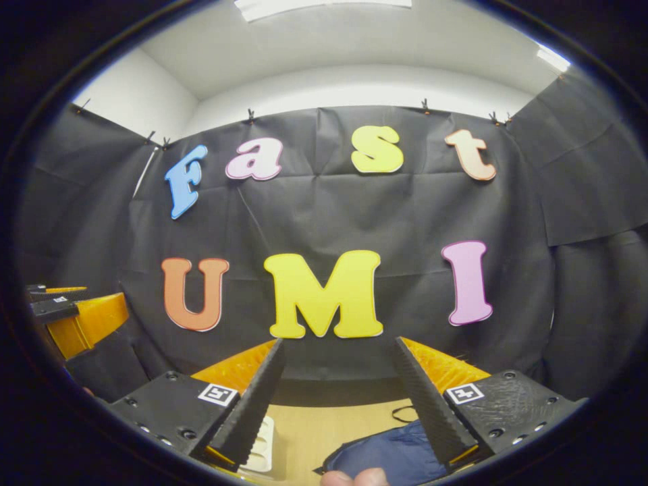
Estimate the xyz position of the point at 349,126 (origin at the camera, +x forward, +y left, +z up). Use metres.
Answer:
(0.836, -0.102, 0.588)

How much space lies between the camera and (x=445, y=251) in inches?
24.01

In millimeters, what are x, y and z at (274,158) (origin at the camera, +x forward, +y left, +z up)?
(789, 201, 376)

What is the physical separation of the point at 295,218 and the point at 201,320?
49.0cm

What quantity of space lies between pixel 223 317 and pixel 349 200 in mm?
594

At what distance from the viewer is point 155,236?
62.1 cm

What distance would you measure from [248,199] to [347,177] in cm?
36.2

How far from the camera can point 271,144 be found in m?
0.825

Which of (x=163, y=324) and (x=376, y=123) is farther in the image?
(x=376, y=123)

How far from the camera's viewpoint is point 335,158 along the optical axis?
77.0 cm

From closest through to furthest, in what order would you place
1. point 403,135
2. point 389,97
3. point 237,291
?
point 237,291, point 403,135, point 389,97

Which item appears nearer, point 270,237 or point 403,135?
point 270,237

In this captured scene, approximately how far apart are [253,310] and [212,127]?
3.418 feet

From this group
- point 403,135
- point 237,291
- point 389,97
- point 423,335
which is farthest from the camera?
point 389,97

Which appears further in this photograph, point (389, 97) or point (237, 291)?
point (389, 97)

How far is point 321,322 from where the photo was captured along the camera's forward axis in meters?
0.586

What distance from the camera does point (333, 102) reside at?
110.2 centimetres

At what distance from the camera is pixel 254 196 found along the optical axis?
72.4cm

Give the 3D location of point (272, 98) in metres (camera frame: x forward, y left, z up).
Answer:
(1.232, 0.405, 1.207)

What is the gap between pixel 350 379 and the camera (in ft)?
1.718

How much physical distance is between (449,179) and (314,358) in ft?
2.749

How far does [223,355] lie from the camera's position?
1.817ft

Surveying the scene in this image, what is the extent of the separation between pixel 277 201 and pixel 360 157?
14.37 inches
